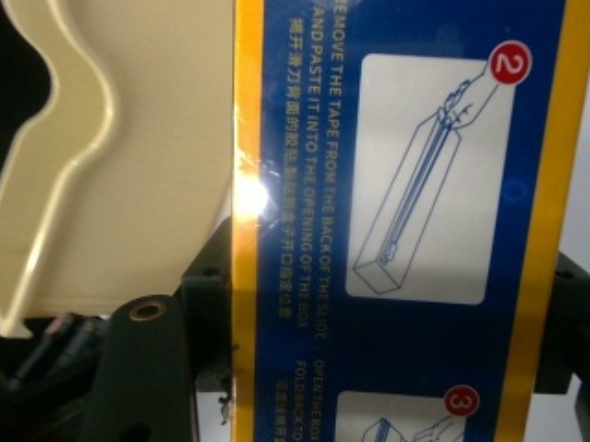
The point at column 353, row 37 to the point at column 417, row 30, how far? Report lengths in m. 0.010
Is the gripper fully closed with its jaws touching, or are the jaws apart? Apart, with the box between them
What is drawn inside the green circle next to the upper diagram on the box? The circle is red, not green, and it has the number 2 in it.
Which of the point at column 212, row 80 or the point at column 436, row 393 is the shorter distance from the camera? point at column 436, row 393
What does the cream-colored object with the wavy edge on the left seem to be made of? It seems to be made of smooth, hard plastic.
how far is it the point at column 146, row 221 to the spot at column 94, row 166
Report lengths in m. 0.069
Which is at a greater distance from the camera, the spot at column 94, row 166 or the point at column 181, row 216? point at column 181, row 216
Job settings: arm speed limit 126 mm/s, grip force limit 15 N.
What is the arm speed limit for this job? 126 mm/s
